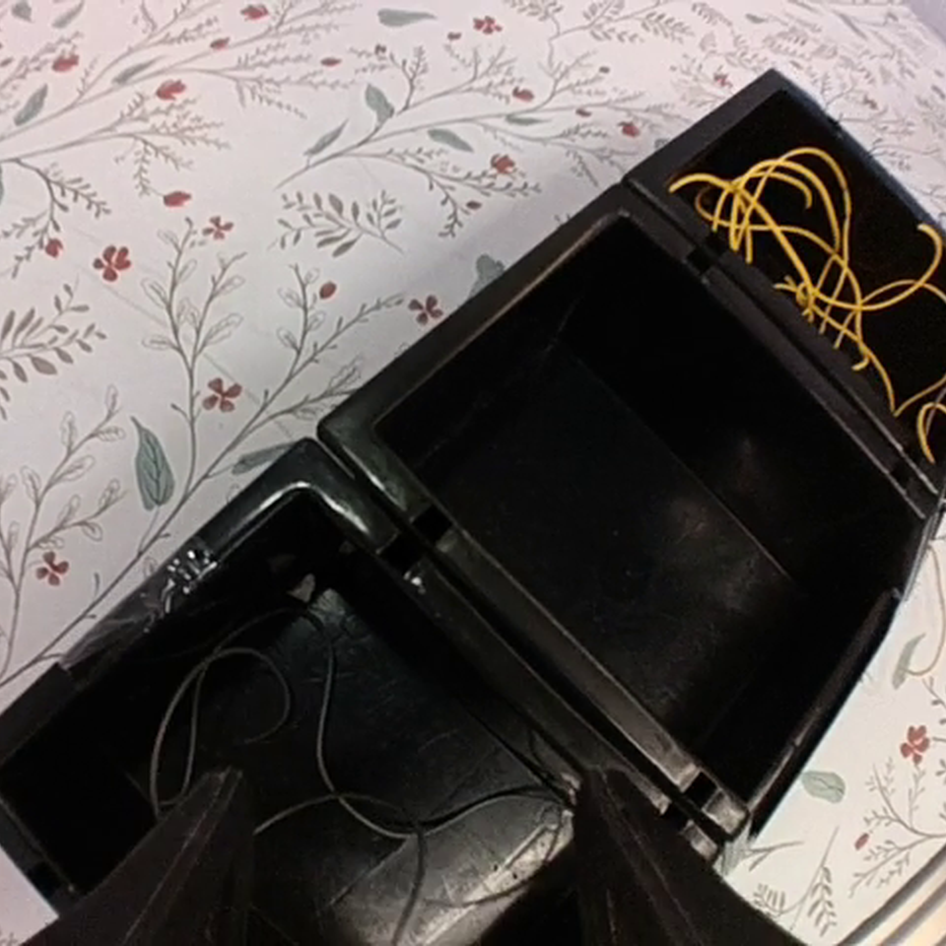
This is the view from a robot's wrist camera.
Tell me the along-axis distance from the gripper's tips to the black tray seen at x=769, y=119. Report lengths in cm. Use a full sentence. The forward offset of the black tray seen at x=769, y=119 from the gripper's fingertips along the gripper's pointing direction is 19.3 cm.
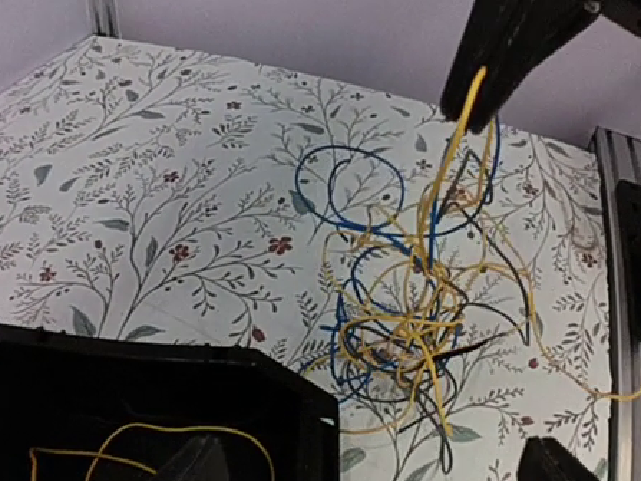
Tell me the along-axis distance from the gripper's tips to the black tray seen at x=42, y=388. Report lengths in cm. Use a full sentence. The forward offset of the black tray seen at x=42, y=388 from the gripper's fingertips along the gripper's pointing direction is 8.7 cm.
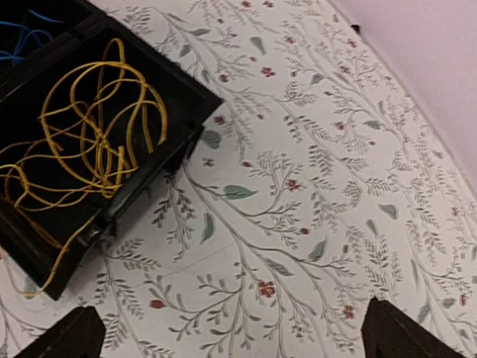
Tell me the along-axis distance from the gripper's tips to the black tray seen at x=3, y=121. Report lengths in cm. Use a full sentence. The forward offset of the black tray seen at x=3, y=121 from the gripper's fingertips along the gripper's pointing direction is 13.1 cm.
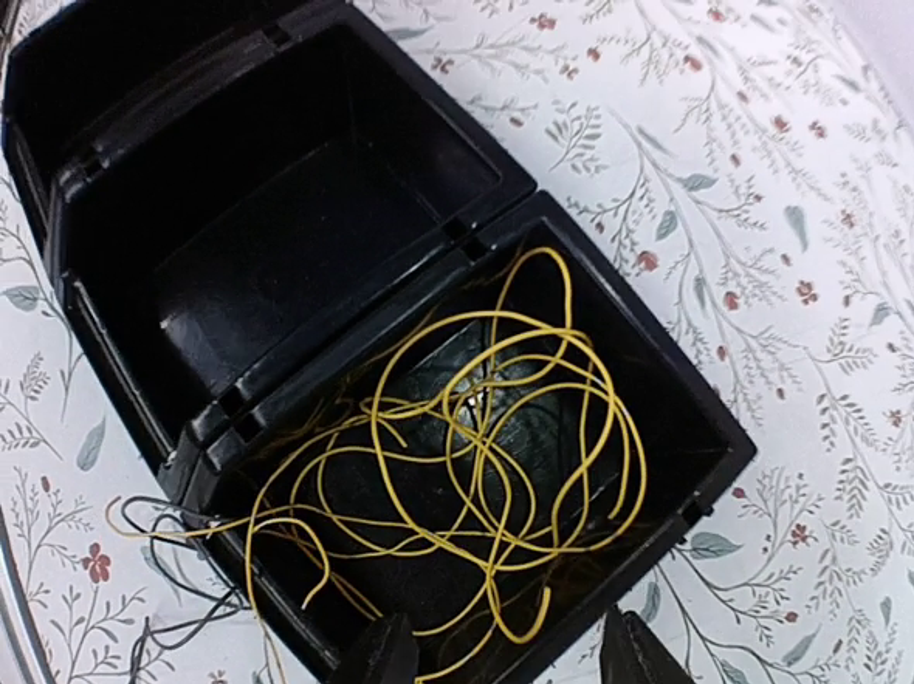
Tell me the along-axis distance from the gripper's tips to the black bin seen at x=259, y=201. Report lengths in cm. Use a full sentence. The forward offset of the black bin seen at x=259, y=201 from the gripper's fingertips along the gripper's pointing direction is 18.4 cm.
